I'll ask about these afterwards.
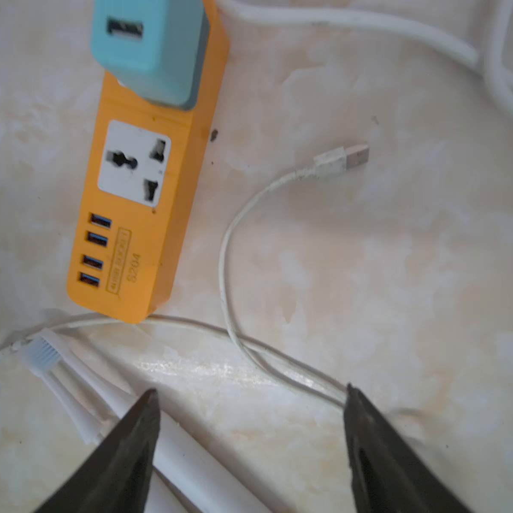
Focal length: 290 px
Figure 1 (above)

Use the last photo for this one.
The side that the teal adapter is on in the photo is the left.
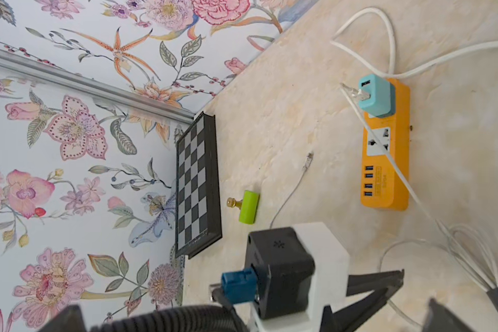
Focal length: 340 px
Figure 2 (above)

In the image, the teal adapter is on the right.
